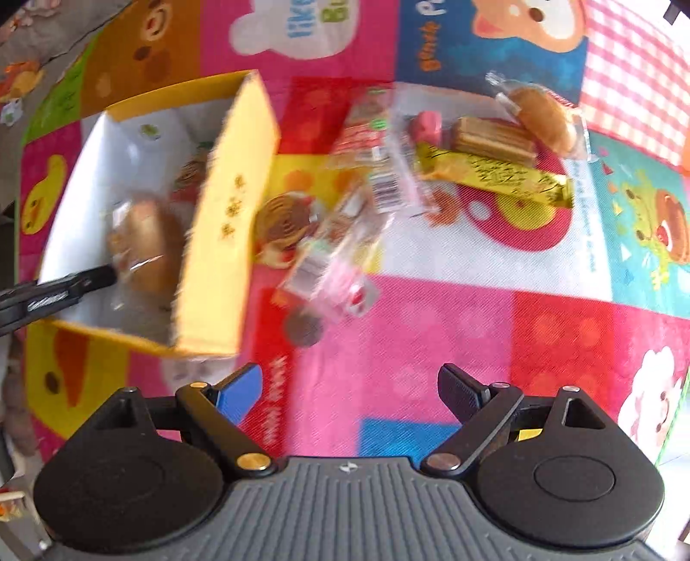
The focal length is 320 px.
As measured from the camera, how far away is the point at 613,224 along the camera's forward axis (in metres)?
0.218

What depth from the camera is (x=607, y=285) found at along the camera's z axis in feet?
0.677

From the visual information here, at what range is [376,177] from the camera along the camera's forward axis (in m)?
0.217

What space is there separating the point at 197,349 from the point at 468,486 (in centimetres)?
15.3

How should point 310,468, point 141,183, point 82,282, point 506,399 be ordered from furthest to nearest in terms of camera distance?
point 141,183, point 82,282, point 506,399, point 310,468

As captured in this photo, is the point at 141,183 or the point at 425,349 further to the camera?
the point at 141,183

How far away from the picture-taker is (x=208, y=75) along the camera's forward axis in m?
0.259

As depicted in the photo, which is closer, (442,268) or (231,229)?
(231,229)

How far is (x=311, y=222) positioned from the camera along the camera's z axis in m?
0.223

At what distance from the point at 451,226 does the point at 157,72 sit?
355 mm

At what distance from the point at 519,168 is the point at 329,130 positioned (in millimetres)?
162

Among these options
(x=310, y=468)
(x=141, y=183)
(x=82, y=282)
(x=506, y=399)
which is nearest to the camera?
(x=310, y=468)

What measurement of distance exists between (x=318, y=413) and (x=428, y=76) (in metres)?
0.309

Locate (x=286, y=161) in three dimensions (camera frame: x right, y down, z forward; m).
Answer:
(-0.051, -0.109, 0.251)

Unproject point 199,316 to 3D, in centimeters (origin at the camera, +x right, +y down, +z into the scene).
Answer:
(-8.1, 1.4, 16.2)

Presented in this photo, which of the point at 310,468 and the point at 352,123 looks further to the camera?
the point at 352,123

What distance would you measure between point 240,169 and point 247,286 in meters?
0.085

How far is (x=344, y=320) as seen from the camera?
21.7 cm

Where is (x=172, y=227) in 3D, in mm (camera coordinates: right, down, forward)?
(-120, -43, 193)

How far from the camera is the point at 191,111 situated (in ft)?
0.706

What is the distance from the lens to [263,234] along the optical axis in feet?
0.734

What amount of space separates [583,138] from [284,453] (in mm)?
331

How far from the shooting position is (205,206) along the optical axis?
16.1 cm
